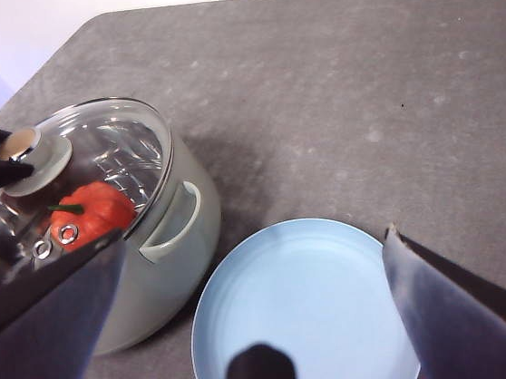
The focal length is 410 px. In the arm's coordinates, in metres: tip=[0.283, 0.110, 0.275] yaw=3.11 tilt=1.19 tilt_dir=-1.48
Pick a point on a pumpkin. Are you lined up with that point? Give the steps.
Pumpkin: pixel (91, 213)
Where the gripper would land, going straight down: below the picture
Offset right in the picture ≈ -0.209 m
Offset up in the picture ≈ 0.169 m
Picture right, in the arm's axes = (cos(yaw), sin(yaw)) = (cos(3.11), sin(3.11)) = (-1.000, 0.032)
Picture up, in the arm's axes = (-sin(yaw), cos(yaw)) = (-0.032, -1.000)
Move = offset right × picture right + offset up × picture up = -0.209 × (-1.000, 0.032) + 0.169 × (-0.032, -1.000) = (0.204, -0.176) m
New position = tip + move = (0.283, 0.110) + (0.204, -0.176) = (0.487, -0.066) m
Distance to move = √(0.204² + (-0.176)²) = 0.269 m
Lined up (within 0.02 m)? 0.269 ≥ 0.02, so no
